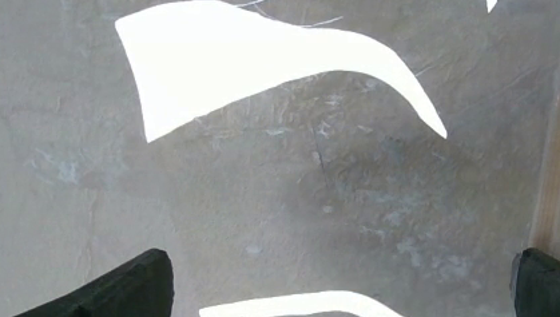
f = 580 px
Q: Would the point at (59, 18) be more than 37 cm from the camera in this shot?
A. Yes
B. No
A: B
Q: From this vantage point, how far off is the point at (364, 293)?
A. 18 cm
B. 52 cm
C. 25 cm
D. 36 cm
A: A
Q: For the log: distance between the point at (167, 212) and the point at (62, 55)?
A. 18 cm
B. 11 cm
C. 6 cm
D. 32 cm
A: C
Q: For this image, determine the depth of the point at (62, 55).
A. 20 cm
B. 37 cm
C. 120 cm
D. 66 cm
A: A
